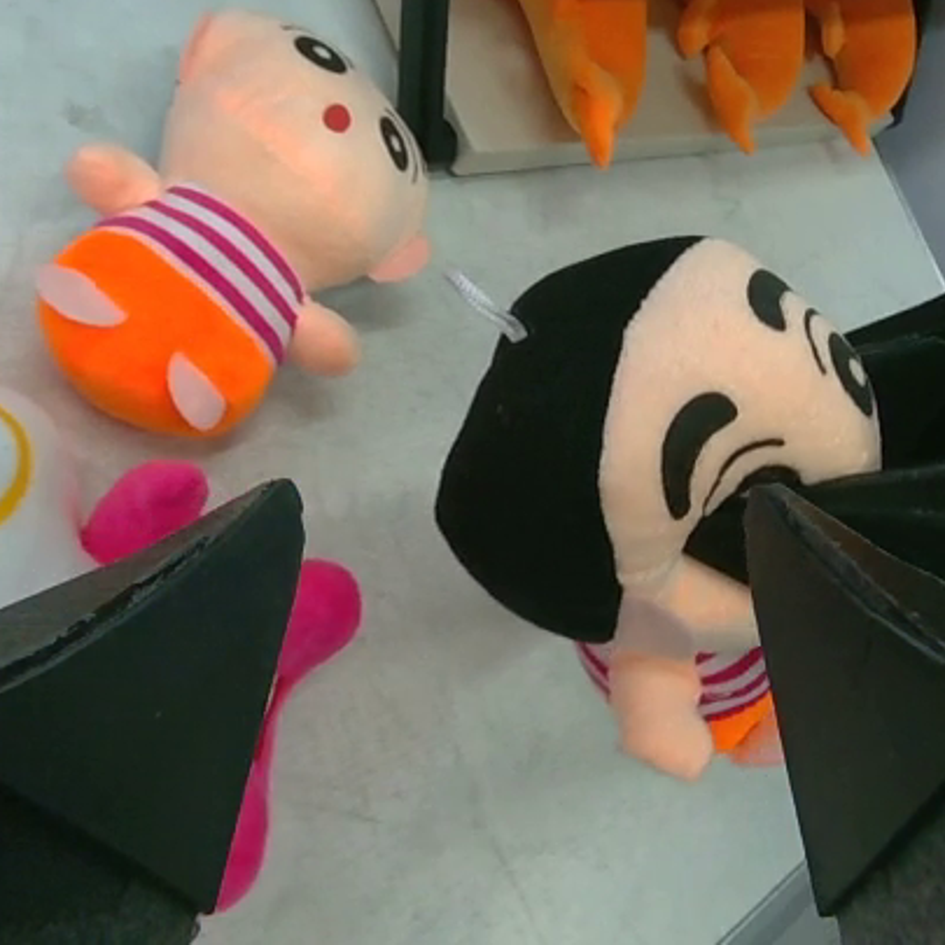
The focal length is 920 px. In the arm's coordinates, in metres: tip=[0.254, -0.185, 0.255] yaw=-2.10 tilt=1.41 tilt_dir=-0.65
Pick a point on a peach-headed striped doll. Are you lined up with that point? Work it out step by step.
Peach-headed striped doll: pixel (285, 192)
Where the gripper would land, going straight down: (161, 694)
Gap right in the picture ≈ -0.012 m, after correcting for the viewing angle (in raw pixels, the point is right of the landing spot)
Gap up in the picture ≈ 0.161 m
Picture right, in the arm's axes = (cos(yaw), sin(yaw)) = (cos(-2.10), sin(-2.10)) = (-0.505, -0.863)
Picture up, in the arm's axes = (-sin(yaw), cos(yaw)) = (0.863, -0.505)
Move = gap right · picture right + gap up · picture up = -0.012 · (-0.505, -0.863) + 0.161 · (0.863, -0.505) = (0.145, -0.071) m
Target = tip + move = (0.254, -0.185) + (0.145, -0.071) = (0.399, -0.256) m
Distance to move = √(0.145² + (-0.071)²) = 0.161 m
Lined up (within 0.02 m)? 0.161 ≥ 0.02, so no
